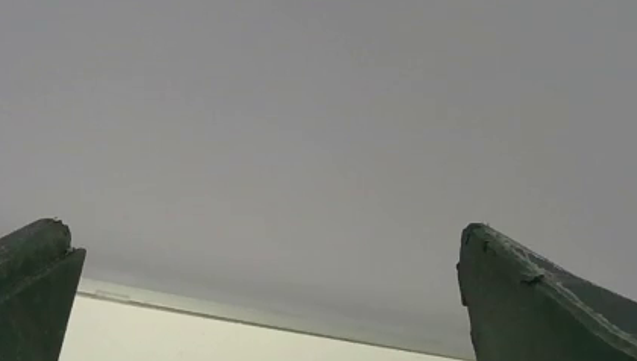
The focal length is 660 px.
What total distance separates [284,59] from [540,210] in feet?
1.137

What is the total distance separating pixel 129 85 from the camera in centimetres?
61.2

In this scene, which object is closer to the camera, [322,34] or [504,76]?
[322,34]

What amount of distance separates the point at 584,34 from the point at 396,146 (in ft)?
0.674

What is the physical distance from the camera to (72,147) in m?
0.651

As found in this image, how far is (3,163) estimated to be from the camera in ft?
2.148

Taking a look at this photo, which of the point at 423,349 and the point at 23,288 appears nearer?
the point at 23,288

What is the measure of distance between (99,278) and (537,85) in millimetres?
526

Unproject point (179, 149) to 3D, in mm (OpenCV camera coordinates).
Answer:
(-141, -32, 660)

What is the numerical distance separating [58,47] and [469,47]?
1.243 feet

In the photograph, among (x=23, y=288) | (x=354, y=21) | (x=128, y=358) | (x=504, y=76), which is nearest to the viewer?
(x=23, y=288)

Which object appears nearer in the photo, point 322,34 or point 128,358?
point 322,34

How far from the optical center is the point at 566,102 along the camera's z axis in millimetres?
663

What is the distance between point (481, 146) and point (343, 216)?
16.6 centimetres

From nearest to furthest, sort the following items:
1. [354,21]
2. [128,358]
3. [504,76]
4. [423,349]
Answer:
[354,21]
[504,76]
[128,358]
[423,349]

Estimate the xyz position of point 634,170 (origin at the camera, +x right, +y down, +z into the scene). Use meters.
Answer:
(0.342, -0.011, 0.726)

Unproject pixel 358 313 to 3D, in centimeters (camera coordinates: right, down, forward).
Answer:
(4.9, 16.6, 83.3)

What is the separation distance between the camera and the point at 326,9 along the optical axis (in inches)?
22.89

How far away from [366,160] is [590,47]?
0.240 m

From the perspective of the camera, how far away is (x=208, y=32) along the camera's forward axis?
0.584 metres

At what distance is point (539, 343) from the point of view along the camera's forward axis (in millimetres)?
104

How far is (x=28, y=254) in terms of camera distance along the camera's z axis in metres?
0.120

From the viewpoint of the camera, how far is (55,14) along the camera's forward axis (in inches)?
22.12
